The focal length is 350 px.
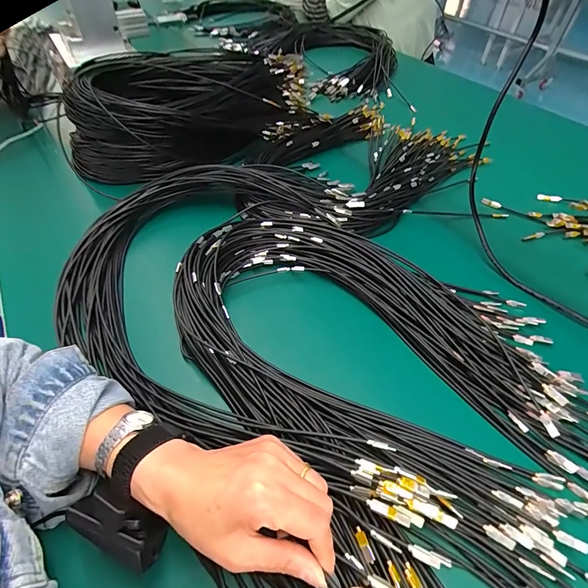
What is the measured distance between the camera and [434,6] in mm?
1338

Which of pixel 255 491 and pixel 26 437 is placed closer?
pixel 255 491

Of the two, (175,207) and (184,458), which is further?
(175,207)

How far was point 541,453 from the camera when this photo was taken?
1.127 ft

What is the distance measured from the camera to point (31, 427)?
264 mm

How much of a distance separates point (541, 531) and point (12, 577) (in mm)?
379

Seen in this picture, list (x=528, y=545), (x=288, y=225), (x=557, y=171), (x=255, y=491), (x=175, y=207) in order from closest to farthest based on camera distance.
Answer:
(x=255, y=491) < (x=528, y=545) < (x=288, y=225) < (x=175, y=207) < (x=557, y=171)

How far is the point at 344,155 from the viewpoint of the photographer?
2.383 ft

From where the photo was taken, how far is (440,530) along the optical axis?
294 millimetres

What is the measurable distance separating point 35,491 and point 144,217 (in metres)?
0.411

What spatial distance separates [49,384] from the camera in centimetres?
28.3

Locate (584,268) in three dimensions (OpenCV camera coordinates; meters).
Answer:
(0.435, -0.037, 0.524)

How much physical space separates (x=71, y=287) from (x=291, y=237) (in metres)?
0.304

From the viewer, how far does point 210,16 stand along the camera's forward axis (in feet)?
4.719

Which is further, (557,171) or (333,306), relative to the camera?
(557,171)

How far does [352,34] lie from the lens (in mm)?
1249

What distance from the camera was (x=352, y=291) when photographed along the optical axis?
0.470 meters

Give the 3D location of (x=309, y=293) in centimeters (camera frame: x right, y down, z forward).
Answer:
(2.1, -0.1, 48.4)

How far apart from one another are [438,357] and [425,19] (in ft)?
5.021

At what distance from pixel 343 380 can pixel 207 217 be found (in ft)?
1.171

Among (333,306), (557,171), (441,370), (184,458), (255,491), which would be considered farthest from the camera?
(557,171)

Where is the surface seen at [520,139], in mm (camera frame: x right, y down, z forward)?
(493, -337, 763)

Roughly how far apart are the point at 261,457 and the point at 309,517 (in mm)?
44
